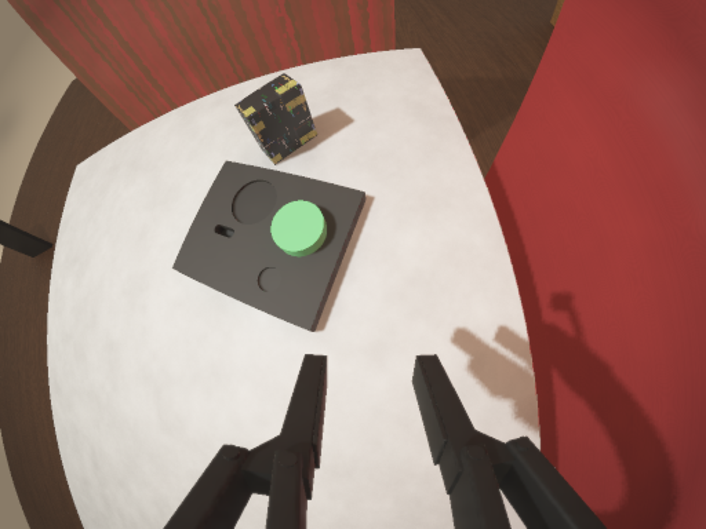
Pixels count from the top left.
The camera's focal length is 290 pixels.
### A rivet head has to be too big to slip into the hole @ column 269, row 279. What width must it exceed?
around 0.025 meters

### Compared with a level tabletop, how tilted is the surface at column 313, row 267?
around 0 deg

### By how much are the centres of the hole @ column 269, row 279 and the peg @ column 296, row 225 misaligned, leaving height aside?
around 0.056 meters

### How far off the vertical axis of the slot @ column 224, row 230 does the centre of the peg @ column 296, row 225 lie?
around 0.090 meters

